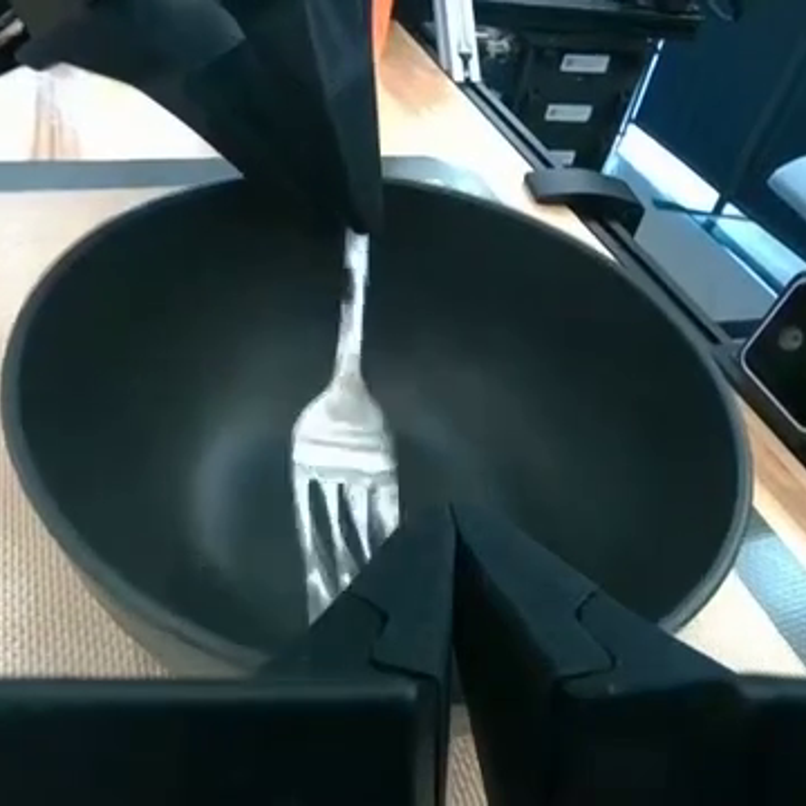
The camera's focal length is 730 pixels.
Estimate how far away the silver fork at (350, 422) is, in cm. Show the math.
Actual size ≈ 2.6 cm
Edge pixels: (293, 429), (385, 419)
Size in the image = √((385 − 293)² + (429 − 419)²) = 93 px
Distance = focal length × actual size ÷ size in the image = 730 × 2.6 ÷ 93 = 20.4 cm
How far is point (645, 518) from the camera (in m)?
0.174
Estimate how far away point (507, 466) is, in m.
0.209
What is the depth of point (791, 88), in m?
2.028
